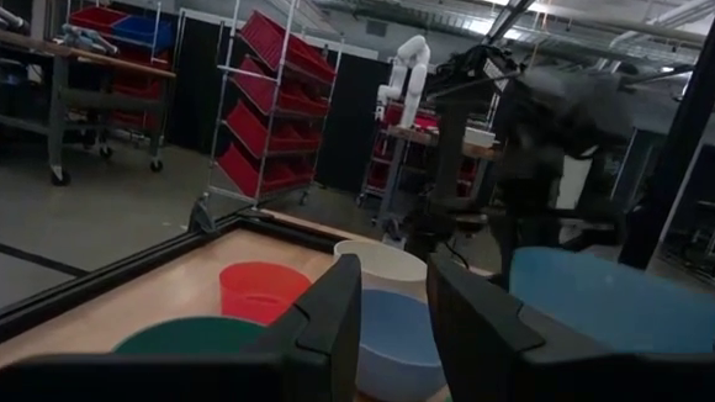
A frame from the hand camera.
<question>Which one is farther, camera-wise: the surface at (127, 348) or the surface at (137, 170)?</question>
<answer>the surface at (137, 170)</answer>
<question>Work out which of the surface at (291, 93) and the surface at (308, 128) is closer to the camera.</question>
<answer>the surface at (291, 93)</answer>
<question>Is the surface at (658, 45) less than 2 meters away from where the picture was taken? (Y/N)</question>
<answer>N</answer>
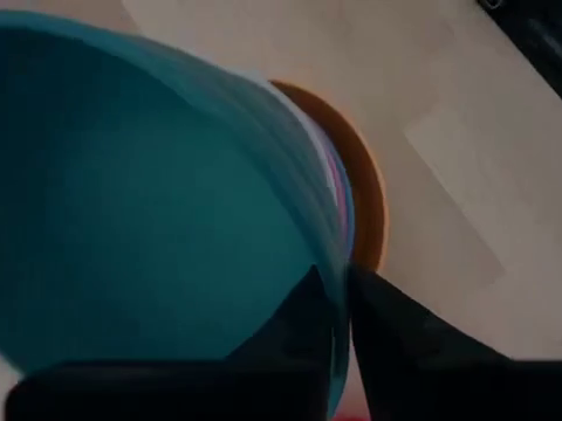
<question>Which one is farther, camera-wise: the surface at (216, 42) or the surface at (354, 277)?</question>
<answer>the surface at (216, 42)</answer>
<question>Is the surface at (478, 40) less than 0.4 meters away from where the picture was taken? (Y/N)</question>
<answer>Y</answer>
